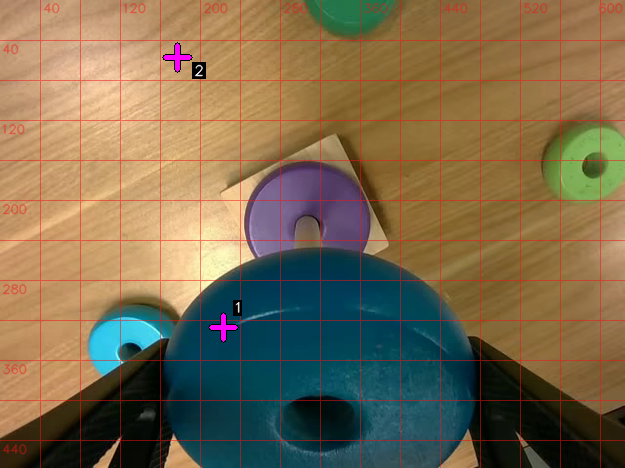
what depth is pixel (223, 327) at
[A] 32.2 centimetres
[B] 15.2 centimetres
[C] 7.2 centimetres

C

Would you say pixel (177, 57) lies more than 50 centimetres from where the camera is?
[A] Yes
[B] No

B

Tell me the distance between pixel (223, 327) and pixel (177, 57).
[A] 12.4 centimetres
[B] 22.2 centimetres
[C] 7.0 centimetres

B

